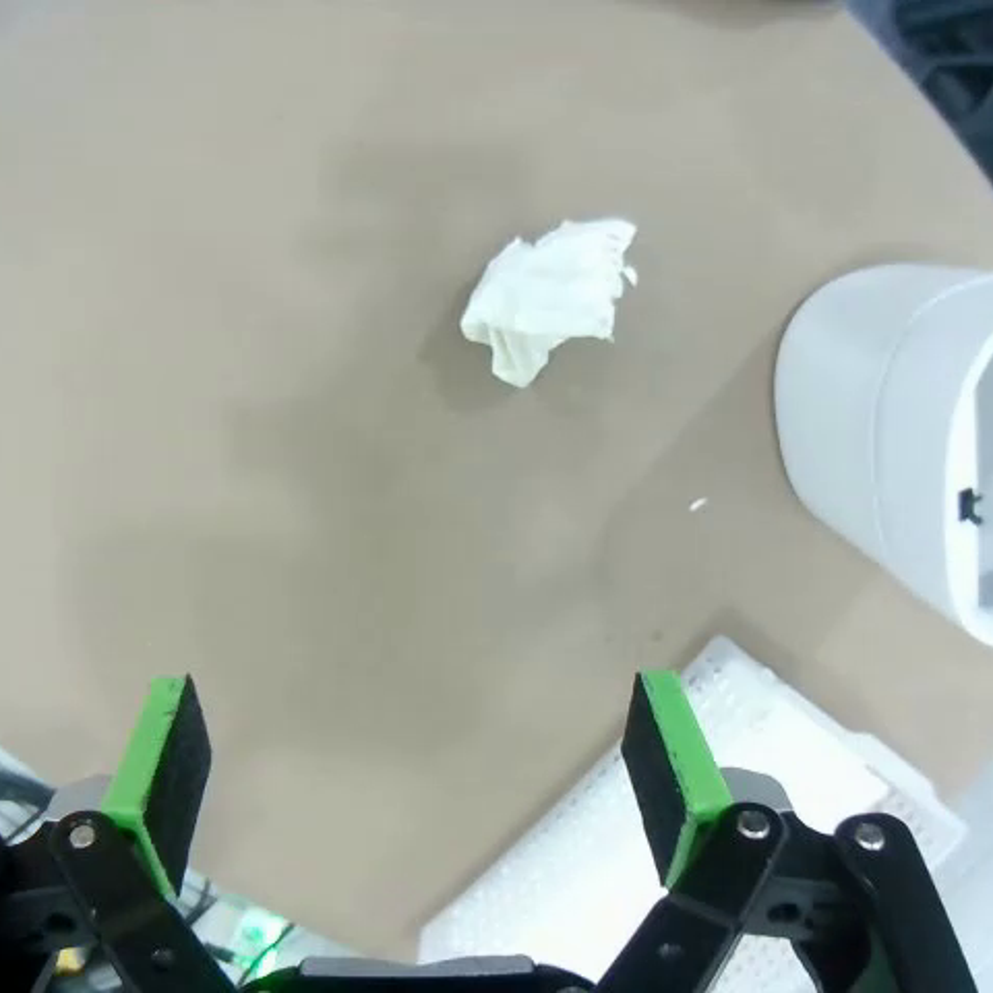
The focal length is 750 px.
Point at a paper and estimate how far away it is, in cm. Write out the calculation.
Location: (549, 290)
Edge pixels: (471, 339), (623, 256)
Size in pixels = √((623 − 471)² + (339 − 256)²) = 173 px
True size ≈ 7.2 cm
Distance from the camera = focal length × true size / size in pixels = 750 × 7.2 / 173 = 31.2 cm
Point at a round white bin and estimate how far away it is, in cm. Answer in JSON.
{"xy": [963, 408], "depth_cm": 20.3}
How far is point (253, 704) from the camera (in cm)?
36.8
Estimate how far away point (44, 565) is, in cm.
33.3
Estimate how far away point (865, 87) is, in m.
0.288
